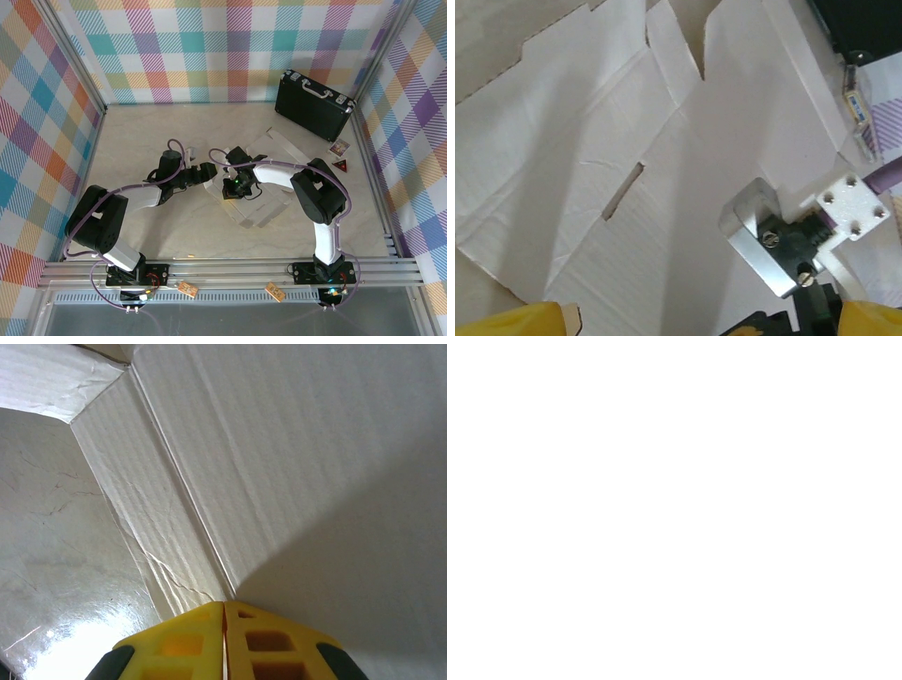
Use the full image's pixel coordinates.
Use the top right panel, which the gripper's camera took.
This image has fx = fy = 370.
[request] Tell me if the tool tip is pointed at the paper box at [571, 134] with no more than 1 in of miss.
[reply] No.
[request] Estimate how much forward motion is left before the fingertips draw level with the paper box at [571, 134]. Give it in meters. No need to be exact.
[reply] 0.10 m.
